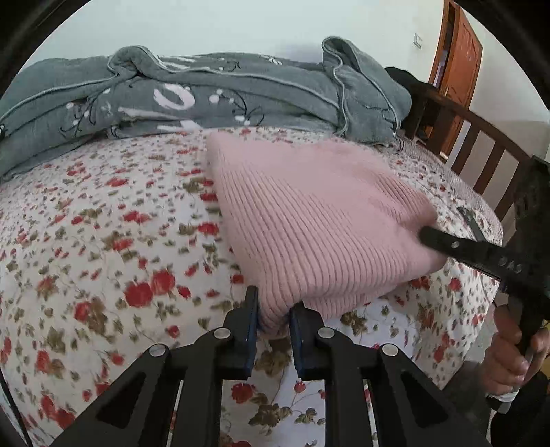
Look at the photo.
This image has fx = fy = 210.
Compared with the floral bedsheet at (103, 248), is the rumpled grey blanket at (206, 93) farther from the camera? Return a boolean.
true
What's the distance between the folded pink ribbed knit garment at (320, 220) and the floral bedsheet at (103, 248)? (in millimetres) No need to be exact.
roughly 188 millimetres
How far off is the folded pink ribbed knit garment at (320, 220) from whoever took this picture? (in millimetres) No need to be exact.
roughly 135 millimetres
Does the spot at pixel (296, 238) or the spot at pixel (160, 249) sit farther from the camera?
the spot at pixel (160, 249)
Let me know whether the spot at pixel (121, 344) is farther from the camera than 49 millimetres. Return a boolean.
true
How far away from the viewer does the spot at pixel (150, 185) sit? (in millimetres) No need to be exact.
roughly 238 millimetres
